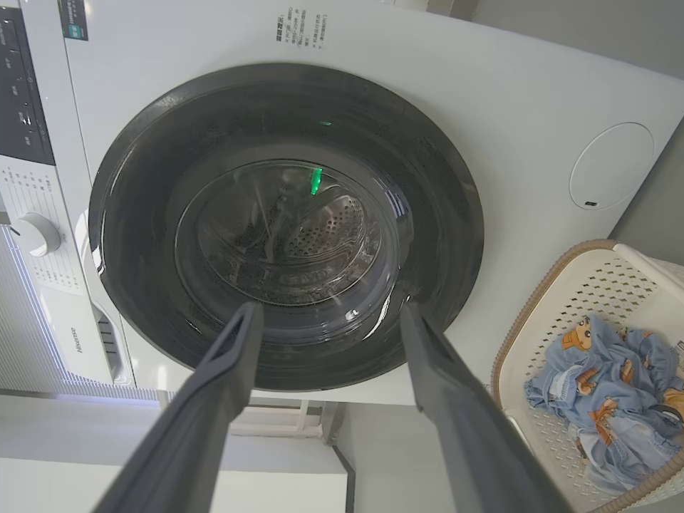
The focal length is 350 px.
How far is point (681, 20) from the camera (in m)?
0.399
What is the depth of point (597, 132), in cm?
37.5
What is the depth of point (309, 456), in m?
1.643
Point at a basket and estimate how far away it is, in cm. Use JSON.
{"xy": [605, 280], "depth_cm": 40.1}
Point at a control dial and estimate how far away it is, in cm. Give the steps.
Pixel: (35, 232)
Edges: (25, 215), (47, 254)
Size in the image = √((47 − 25)² + (254 − 215)²) = 45 px
True size ≈ 5.1 cm
Distance from the camera = focal length × true size / size in the image = 350 × 5.1 / 45 = 39.7 cm
